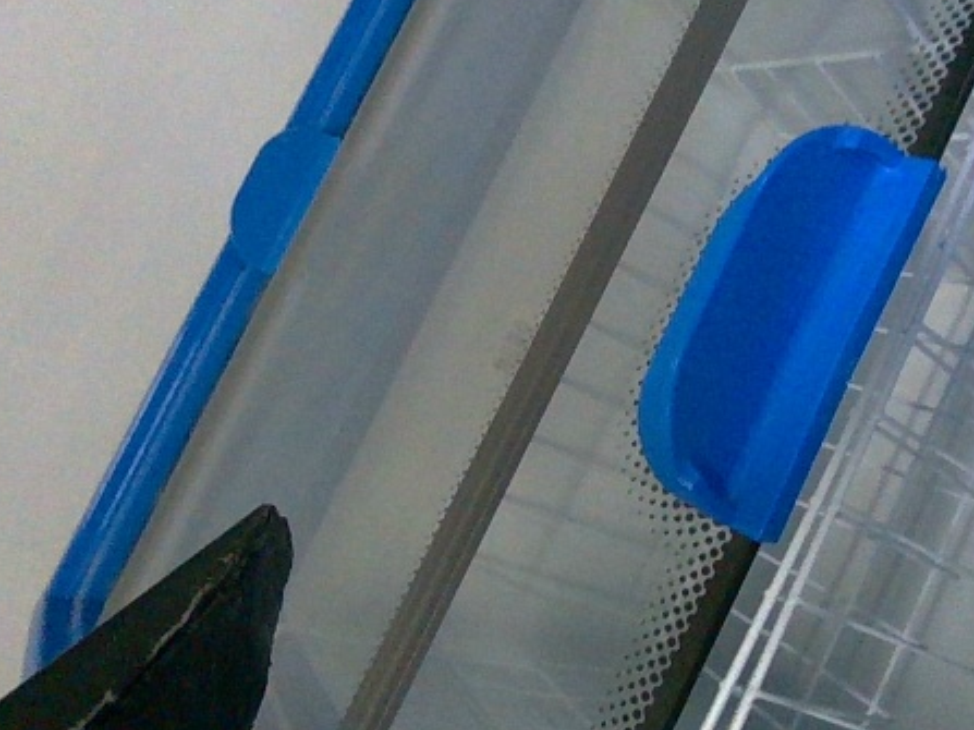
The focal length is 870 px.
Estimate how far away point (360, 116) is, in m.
0.42
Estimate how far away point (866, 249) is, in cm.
17.1
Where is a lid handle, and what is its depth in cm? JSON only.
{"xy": [787, 330], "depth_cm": 17.0}
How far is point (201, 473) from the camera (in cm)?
39.0
